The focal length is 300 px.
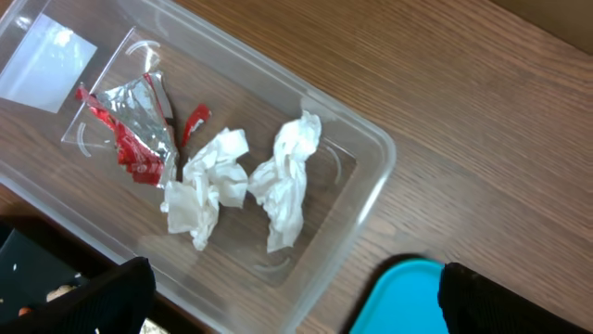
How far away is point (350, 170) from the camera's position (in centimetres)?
31.3

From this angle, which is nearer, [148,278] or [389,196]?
[148,278]

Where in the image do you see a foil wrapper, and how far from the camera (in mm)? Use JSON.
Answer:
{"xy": [134, 130], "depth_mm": 311}

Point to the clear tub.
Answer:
[371,186]

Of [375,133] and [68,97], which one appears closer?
[375,133]

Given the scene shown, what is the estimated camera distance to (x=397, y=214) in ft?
1.011

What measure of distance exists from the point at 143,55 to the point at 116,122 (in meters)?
0.093

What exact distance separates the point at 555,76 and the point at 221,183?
0.356 m

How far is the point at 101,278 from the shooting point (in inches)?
2.96

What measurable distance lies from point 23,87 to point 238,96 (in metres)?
0.215

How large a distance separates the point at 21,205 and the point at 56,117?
0.347ft

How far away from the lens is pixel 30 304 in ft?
1.041

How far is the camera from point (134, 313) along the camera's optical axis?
8.5cm

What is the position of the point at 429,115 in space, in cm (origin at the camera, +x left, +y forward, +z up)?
(-13.6, 31.1, 5.4)

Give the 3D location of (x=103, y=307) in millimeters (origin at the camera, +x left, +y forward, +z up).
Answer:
(47, 71, -33)

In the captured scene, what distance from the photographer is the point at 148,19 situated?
308 mm

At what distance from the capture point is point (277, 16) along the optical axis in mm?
326

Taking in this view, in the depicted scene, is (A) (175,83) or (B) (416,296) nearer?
(B) (416,296)

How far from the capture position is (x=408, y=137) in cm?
31.1
